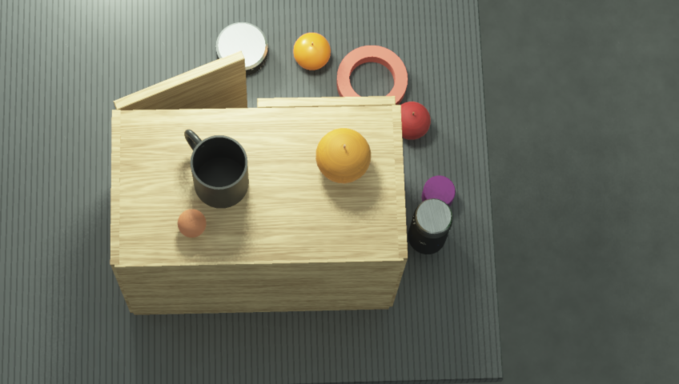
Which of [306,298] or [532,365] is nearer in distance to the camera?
[306,298]

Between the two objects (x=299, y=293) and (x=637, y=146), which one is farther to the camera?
(x=637, y=146)

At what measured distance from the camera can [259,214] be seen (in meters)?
2.19

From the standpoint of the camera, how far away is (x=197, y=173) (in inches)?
86.56

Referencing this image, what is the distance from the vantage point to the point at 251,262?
2.17 m

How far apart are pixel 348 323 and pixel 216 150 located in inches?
16.88

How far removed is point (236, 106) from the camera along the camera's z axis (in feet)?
7.96

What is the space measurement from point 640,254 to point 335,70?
1.12 metres

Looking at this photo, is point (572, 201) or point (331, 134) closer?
point (331, 134)

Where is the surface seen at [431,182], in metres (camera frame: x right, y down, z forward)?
(0.148, -0.016, 2.494)

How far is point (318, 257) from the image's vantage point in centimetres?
217.3

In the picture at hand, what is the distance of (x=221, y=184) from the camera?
2195mm

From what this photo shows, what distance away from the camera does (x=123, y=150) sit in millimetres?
2209

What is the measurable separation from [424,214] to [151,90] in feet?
1.52

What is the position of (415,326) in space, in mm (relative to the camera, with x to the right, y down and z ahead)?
(119, 212, 2462)

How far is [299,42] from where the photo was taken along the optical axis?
100.11 inches

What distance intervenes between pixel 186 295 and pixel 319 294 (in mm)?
200
